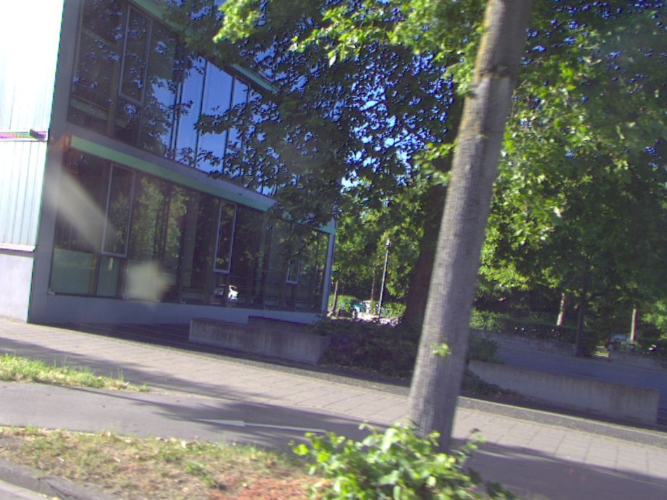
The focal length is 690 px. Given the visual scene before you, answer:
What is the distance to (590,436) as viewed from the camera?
9.36 meters

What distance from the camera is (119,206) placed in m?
18.2

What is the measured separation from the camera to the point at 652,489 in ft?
23.1

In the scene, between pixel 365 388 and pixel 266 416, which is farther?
pixel 365 388

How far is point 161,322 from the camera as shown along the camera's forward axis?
1784cm

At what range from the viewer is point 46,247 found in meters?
13.9

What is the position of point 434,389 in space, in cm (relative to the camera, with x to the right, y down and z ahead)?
(65, 89, 464)

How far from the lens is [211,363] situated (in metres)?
11.3

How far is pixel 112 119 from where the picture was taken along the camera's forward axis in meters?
15.7

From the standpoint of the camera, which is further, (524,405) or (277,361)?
(277,361)

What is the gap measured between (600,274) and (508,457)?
2630 cm

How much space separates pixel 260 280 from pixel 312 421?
16065 millimetres

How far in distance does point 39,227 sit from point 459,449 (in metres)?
10.0

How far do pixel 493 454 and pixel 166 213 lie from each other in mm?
12249

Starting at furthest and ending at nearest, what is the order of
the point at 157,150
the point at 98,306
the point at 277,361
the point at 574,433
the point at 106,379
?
1. the point at 157,150
2. the point at 98,306
3. the point at 277,361
4. the point at 574,433
5. the point at 106,379

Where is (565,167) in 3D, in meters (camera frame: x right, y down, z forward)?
(3.21, -1.11, 10.48)

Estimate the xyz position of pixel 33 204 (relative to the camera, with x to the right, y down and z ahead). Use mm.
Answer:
(-6285, -951, 13834)

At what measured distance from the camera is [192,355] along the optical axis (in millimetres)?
11885

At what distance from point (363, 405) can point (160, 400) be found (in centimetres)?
276

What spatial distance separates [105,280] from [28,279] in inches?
100

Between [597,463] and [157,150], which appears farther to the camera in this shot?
[157,150]

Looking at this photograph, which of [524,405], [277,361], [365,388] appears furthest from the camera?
[277,361]

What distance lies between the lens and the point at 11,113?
14.3 meters
